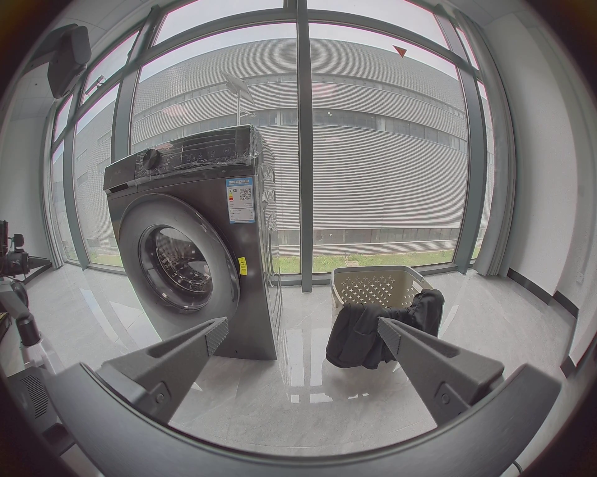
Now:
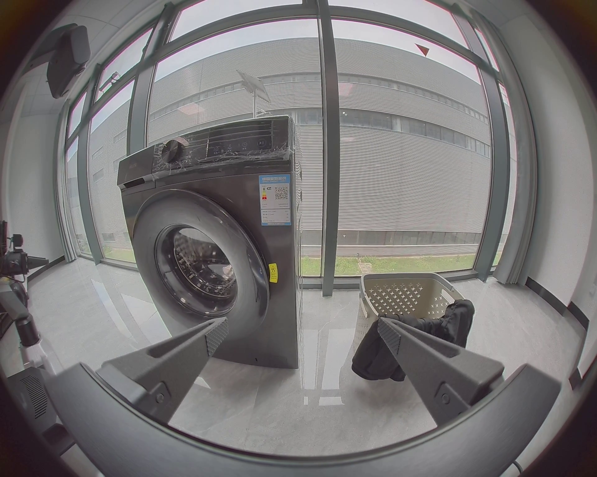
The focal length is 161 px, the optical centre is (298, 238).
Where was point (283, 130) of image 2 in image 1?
[245, 138]
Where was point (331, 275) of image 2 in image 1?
[309, 271]
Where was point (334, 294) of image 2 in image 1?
[313, 290]
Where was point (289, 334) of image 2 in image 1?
[263, 325]
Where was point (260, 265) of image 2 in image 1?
[229, 260]
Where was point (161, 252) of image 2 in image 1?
[144, 250]
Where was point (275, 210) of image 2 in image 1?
[241, 209]
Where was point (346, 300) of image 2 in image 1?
[325, 295]
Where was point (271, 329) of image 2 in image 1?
[246, 320]
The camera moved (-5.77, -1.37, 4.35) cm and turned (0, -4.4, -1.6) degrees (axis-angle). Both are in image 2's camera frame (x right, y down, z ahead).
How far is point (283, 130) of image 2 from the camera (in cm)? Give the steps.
Same point in image 1: (245, 138)
Lens distortion: too large to triangulate
Depth ≈ 28.4 cm
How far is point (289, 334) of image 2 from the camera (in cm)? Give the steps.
Same point in image 1: (263, 325)
Lens distortion: too large to triangulate
Depth ≈ 45.8 cm
